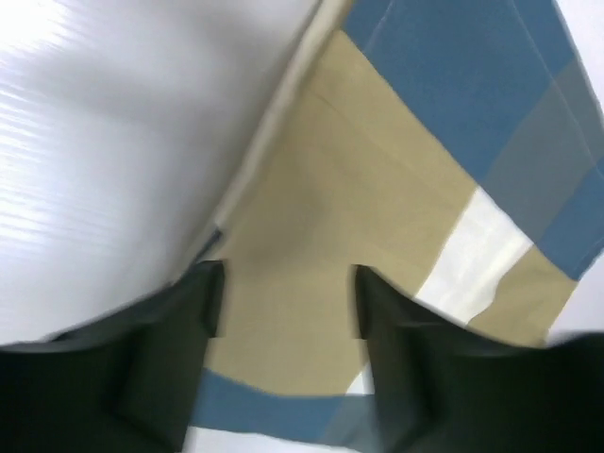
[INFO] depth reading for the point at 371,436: 42 cm
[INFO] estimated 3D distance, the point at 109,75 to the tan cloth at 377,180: 15 cm
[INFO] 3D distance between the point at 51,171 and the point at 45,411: 13 cm
